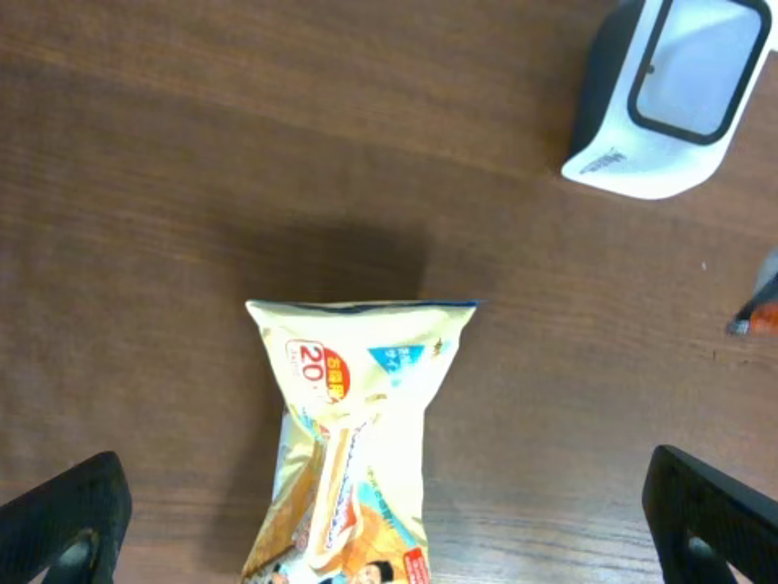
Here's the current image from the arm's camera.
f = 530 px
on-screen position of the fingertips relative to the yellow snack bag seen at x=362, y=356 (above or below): below
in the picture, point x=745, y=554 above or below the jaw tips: below
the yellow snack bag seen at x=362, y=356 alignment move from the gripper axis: left 15 mm, down 84 mm
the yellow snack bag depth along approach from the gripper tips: 170 mm
